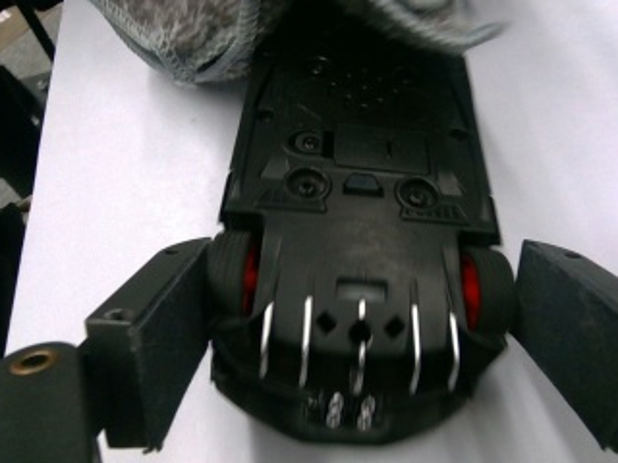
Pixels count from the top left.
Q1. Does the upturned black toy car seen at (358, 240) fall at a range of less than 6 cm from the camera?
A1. no

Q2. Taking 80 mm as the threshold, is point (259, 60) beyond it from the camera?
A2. yes

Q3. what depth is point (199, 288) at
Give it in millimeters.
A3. 80 mm

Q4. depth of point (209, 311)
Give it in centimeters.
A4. 8 cm

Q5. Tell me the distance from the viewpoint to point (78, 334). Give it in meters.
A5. 0.13 m

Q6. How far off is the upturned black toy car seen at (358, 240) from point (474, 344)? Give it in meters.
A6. 0.03 m

